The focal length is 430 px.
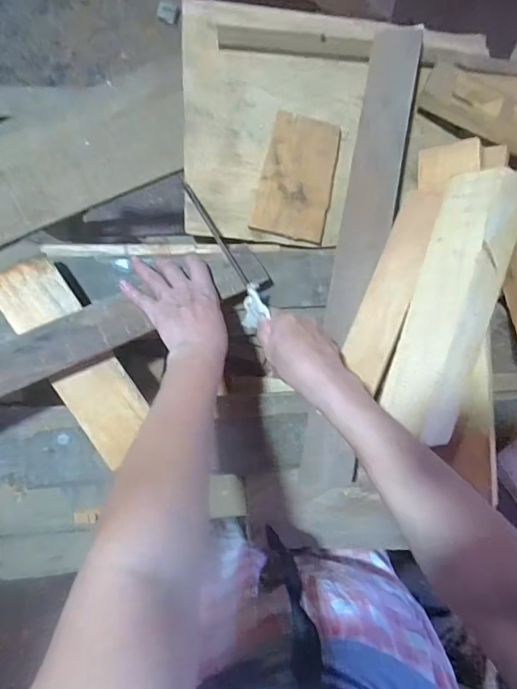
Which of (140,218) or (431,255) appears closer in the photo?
(431,255)

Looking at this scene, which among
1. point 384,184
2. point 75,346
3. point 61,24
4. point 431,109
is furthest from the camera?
point 61,24

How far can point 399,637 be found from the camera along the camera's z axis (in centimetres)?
38.5

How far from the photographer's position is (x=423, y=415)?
43.3 cm

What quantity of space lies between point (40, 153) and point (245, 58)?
0.917 feet

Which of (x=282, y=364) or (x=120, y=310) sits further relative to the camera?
(x=120, y=310)

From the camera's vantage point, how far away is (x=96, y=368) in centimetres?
46.1

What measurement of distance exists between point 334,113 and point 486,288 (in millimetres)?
306

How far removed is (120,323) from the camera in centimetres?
44.5

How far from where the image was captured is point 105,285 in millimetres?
502

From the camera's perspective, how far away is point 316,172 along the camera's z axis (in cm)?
54.8

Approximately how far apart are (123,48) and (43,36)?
20.4cm

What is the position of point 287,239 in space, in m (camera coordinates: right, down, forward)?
(0.037, -0.134, 0.550)

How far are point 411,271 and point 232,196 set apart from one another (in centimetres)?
23.6

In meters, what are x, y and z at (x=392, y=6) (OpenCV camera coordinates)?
(0.390, -0.989, 1.266)

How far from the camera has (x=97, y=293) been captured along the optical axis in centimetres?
49.9

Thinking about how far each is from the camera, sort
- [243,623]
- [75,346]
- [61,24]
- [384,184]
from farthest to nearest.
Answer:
[61,24], [384,184], [75,346], [243,623]

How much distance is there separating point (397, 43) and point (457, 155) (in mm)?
172

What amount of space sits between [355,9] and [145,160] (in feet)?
3.55

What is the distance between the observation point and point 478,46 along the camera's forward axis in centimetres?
58.9

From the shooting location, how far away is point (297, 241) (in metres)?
0.55

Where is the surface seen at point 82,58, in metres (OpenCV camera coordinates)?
(-0.471, -0.765, 1.158)
